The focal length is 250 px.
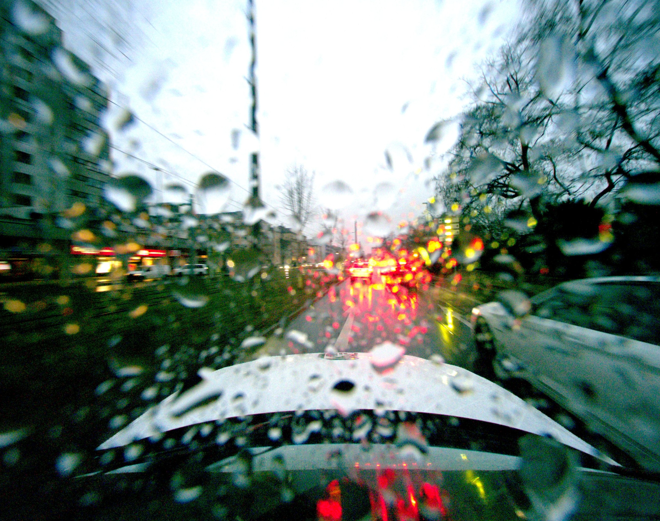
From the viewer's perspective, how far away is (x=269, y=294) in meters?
11.0

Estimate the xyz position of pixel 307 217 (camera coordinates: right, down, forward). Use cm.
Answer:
(-137, -210, 1254)

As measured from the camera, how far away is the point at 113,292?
14.2m

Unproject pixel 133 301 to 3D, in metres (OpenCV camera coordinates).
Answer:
(-7.90, 1.64, 9.70)

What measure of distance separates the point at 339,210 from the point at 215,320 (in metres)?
18.5

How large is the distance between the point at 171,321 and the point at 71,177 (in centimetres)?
406

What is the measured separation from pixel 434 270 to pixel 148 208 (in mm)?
26666

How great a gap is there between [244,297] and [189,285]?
988 cm

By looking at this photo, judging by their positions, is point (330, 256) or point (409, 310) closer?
point (409, 310)

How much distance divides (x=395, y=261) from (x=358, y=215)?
34.0m

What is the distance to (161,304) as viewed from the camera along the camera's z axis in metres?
8.80

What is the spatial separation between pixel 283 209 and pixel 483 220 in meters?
17.9

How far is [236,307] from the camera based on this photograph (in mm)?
7763

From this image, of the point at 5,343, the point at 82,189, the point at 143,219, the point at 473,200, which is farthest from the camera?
the point at 143,219

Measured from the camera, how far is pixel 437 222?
2307 centimetres

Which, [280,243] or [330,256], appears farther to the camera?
[280,243]

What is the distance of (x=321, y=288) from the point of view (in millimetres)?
12981

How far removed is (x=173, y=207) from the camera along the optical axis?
21765 millimetres

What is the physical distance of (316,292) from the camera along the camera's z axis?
11.4 meters

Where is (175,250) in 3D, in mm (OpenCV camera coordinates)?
(-27831, -1387, 43291)

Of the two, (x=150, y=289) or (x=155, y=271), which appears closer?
(x=150, y=289)

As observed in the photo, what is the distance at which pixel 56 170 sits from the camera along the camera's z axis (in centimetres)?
299

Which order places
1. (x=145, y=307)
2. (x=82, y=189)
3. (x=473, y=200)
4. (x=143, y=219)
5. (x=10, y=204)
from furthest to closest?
(x=10, y=204) → (x=143, y=219) → (x=473, y=200) → (x=145, y=307) → (x=82, y=189)
